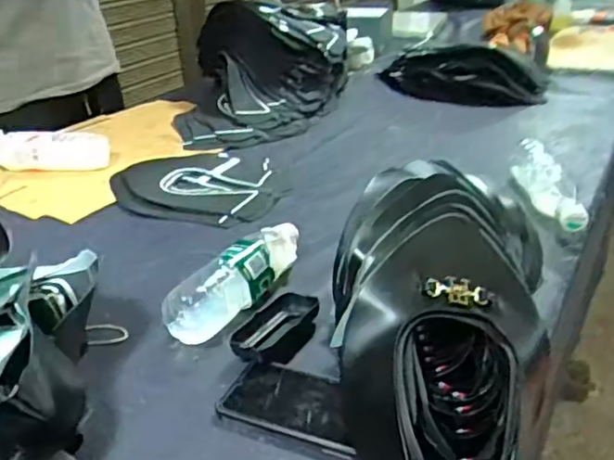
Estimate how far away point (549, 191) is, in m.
0.858
